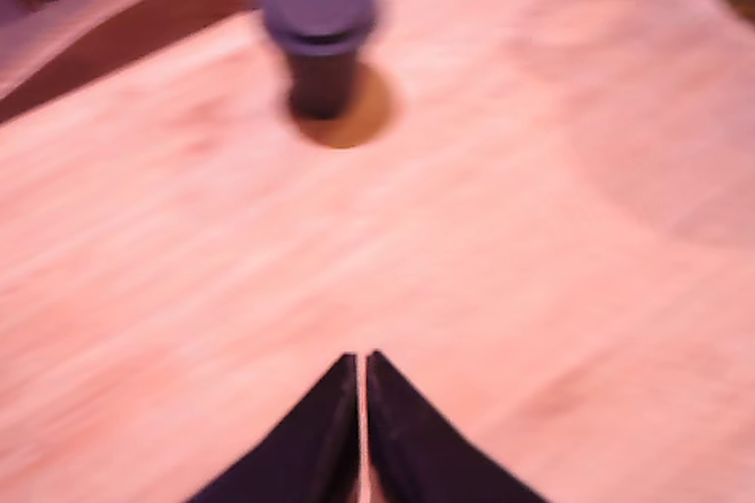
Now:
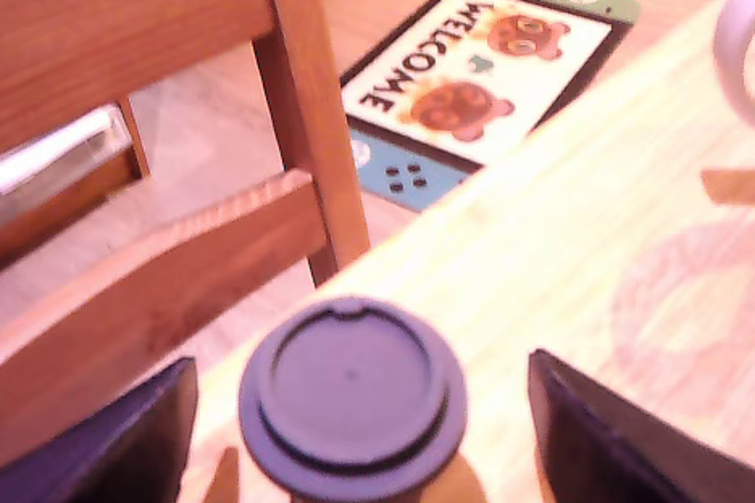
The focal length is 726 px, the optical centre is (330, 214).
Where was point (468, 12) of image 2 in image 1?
out of view
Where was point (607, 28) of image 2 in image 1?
out of view
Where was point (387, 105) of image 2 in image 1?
out of view
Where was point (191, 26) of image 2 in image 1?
out of view
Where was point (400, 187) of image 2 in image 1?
out of view
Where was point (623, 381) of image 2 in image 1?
[511, 55]
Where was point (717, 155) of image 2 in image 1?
out of view
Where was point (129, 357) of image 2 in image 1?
hidden
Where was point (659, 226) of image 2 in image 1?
out of view
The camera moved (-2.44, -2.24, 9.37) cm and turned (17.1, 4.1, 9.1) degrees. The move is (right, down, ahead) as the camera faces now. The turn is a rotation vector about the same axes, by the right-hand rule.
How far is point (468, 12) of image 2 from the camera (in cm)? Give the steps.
Same point in image 1: out of view, so can't triangulate
Estimated depth ≈ 166.6 cm
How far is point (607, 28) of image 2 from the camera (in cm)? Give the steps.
Same point in image 1: out of view, so can't triangulate
Estimated depth ≈ 159.1 cm
